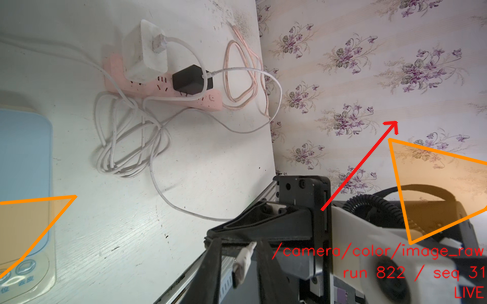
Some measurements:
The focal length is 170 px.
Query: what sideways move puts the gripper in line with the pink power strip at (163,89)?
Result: 12.7 centimetres to the left
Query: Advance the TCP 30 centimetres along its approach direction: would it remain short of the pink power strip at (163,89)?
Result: nope
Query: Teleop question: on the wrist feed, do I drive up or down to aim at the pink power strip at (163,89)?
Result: up
